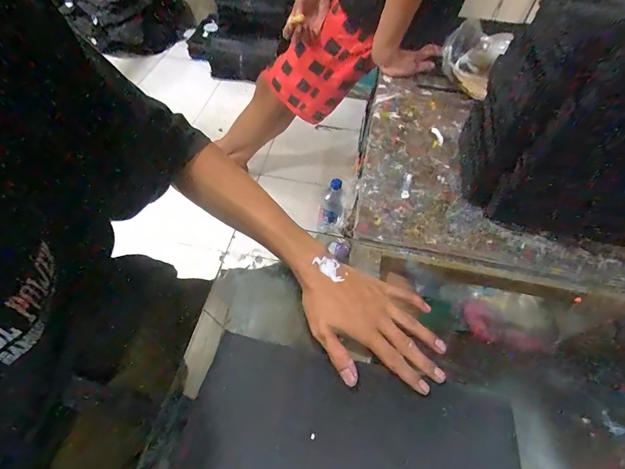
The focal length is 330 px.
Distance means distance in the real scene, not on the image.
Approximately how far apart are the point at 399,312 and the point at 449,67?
54.0 centimetres

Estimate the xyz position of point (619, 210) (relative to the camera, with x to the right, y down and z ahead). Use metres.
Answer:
(0.413, -0.032, 0.442)

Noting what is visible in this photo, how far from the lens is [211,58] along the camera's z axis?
1727 mm

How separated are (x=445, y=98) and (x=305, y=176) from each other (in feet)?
2.643

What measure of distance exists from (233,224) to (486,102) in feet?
1.671

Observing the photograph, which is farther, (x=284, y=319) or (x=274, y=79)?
(x=274, y=79)

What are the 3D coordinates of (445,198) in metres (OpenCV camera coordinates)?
(0.215, -0.059, 0.530)

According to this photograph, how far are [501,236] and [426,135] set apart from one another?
23.7 centimetres

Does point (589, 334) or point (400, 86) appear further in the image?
point (400, 86)

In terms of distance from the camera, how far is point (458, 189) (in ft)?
1.733

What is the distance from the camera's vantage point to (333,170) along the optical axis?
1.404 metres

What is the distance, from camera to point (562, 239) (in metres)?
0.476

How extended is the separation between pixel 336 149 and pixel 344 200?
1.544 feet

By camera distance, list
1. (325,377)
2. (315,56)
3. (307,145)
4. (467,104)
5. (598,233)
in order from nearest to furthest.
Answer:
(325,377)
(598,233)
(467,104)
(315,56)
(307,145)

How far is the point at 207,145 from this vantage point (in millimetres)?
422

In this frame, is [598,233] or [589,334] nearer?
[589,334]

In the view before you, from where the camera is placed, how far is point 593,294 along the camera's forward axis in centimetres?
43.6

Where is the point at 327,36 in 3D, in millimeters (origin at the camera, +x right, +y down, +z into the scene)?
(37, -480, 798)

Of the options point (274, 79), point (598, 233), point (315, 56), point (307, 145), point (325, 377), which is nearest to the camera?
point (325, 377)

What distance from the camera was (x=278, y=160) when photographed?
1.453 metres

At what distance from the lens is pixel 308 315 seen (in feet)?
1.252

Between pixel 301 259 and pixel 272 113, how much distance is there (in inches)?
43.48

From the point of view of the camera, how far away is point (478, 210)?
1.643 ft
